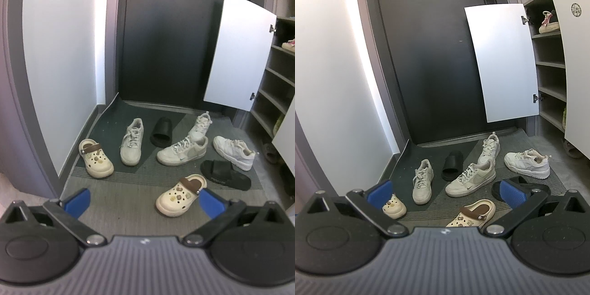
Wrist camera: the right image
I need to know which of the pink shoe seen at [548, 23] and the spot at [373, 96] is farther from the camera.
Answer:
The spot at [373, 96]
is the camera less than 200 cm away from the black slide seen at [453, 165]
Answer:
Yes
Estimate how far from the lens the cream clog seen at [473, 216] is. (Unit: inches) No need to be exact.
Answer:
~24 in
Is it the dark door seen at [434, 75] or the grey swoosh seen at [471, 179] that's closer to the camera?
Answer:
The grey swoosh
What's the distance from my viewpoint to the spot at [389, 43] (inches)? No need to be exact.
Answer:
~41 in
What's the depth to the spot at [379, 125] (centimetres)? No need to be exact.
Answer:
~111 cm
